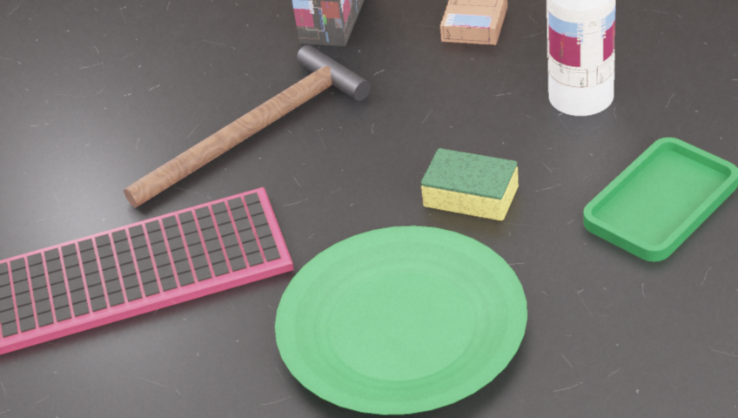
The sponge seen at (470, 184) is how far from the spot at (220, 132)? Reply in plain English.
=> Roughly 0.32 m.
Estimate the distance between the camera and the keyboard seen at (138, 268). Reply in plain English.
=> Its depth is about 1.51 m.
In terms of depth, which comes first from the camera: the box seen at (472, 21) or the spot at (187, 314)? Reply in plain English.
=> The spot at (187, 314) is closest.
